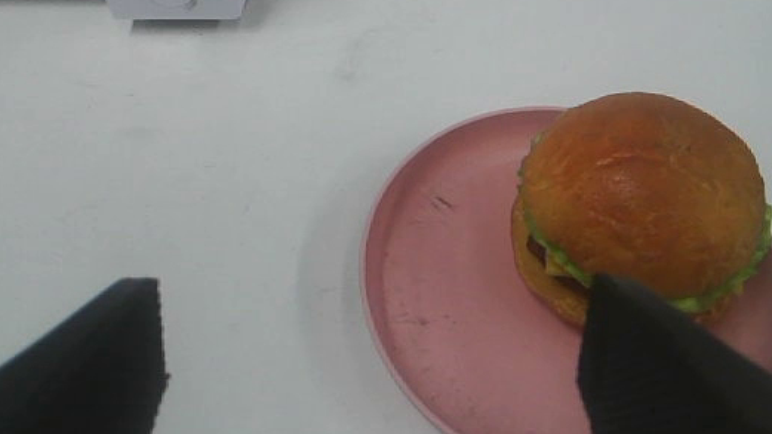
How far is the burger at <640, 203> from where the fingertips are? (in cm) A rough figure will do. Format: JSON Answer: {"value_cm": 21}
